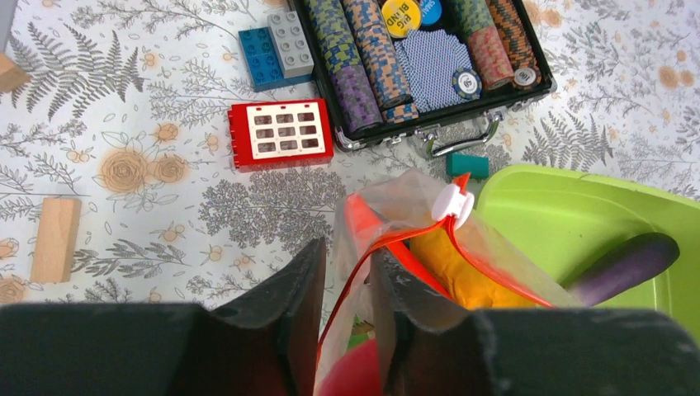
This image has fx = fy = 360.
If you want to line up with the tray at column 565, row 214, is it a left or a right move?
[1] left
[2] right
[2] right
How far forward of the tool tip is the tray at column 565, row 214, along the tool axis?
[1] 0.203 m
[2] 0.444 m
[1] 0.203 m
